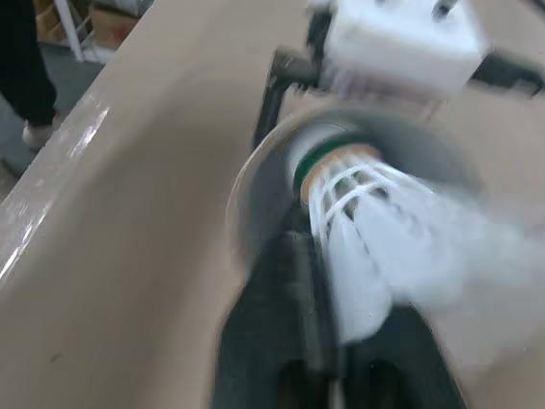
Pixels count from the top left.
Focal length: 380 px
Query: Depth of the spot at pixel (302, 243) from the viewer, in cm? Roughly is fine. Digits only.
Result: 7
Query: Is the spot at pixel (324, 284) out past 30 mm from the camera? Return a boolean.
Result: True
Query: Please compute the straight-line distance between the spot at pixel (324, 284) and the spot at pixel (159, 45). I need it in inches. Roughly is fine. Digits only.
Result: 13
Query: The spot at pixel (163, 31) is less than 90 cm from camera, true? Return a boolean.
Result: True
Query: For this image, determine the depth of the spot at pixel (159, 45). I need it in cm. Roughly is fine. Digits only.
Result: 33
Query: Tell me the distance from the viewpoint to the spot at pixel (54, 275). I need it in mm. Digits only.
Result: 202
